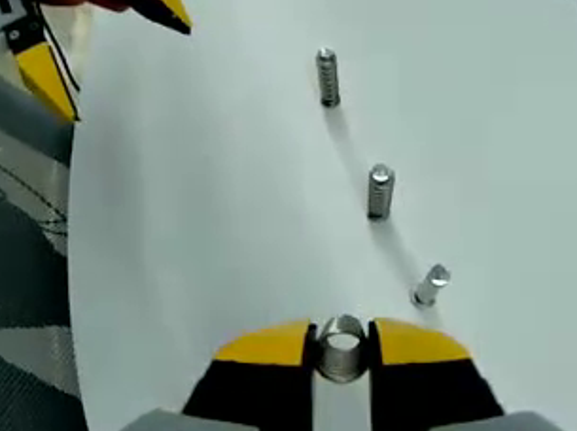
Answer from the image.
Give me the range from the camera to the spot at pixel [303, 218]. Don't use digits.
Eleven inches.

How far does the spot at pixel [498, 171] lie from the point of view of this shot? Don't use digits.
Eleven inches.

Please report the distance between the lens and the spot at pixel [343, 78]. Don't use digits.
Thirteen inches.

